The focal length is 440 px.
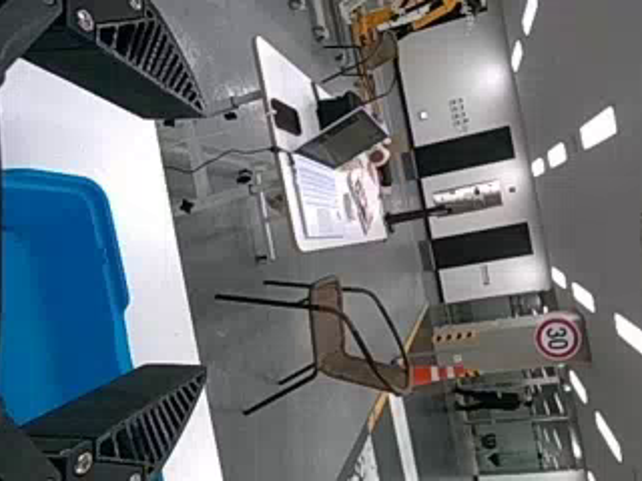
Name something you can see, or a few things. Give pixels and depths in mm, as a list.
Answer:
- laptop [346, 141]: 1326 mm

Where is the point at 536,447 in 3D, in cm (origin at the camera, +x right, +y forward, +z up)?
(474.9, 913.6, -459.4)

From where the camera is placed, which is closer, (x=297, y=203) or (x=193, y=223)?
(x=297, y=203)

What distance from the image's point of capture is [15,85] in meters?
0.44

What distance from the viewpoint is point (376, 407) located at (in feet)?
12.93

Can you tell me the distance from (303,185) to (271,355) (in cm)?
137.7

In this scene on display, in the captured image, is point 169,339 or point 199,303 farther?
point 199,303

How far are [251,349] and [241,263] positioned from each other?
431 millimetres

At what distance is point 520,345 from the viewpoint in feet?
24.09

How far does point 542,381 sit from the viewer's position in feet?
29.94

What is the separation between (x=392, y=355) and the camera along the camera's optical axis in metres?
5.09

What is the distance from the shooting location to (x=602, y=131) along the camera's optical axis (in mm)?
4488

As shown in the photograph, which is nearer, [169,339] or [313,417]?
[169,339]

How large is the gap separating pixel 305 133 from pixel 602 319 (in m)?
6.16

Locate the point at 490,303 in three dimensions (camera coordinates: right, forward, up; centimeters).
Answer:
(386.3, 959.2, -144.5)

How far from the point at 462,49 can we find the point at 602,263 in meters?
5.01

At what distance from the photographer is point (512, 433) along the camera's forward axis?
936.9cm

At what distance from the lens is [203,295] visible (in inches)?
75.41
